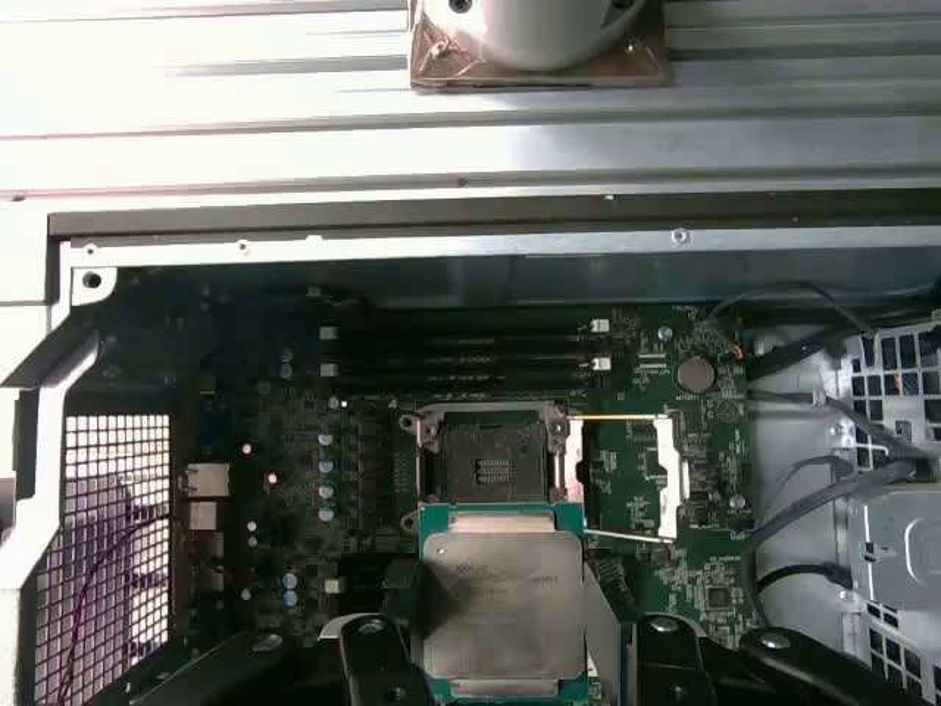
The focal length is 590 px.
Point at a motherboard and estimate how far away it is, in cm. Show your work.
Location: (318, 400)
Edges: (230, 476), (749, 476)
Apparent span = 749 − 230 = 519 px
Physical span ≈ 28.3 cm
Depth = focal length × physical span ÷ apparent span = 590 × 28.3 ÷ 519 = 32.2 cm
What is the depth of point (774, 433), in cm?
33.7
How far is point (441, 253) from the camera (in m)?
0.18
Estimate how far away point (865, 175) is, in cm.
34.5
